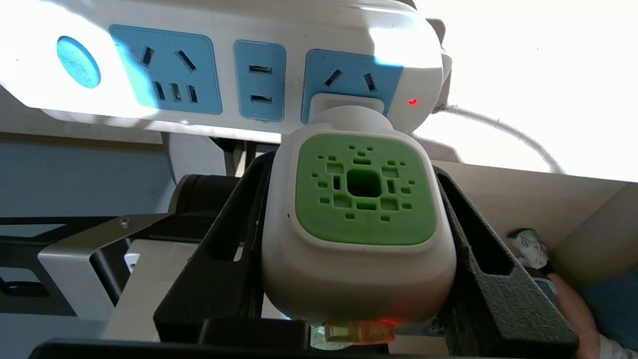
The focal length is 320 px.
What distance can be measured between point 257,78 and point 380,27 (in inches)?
2.09

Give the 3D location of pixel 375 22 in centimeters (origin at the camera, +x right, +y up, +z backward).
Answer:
(2.3, 6.2, -12.5)

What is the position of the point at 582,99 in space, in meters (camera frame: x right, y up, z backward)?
(0.153, 0.047, -0.182)

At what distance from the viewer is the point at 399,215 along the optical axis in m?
0.08

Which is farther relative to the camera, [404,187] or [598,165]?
[598,165]

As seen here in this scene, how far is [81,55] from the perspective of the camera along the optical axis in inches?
5.08

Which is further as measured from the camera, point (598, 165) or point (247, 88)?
point (598, 165)

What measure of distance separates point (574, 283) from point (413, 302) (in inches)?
65.89

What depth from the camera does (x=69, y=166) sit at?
1084 millimetres

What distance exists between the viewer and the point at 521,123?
0.20m

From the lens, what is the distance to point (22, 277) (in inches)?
15.70

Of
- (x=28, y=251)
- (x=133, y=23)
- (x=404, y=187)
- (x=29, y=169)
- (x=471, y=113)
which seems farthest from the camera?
(x=29, y=169)

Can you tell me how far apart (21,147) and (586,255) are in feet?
7.28

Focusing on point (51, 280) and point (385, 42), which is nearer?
point (385, 42)

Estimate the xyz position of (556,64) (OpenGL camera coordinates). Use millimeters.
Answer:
(126, 61, -167)

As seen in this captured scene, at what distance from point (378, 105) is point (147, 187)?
3.574ft

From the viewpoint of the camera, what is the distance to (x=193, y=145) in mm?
857

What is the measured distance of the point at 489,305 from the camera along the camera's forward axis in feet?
0.23

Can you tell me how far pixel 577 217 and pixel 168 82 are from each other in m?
1.67

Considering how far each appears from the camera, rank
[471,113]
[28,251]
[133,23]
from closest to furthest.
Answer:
[133,23] → [471,113] → [28,251]

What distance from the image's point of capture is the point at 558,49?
0.527 ft

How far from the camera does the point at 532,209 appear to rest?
1.29 meters

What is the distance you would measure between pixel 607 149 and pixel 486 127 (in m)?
0.09
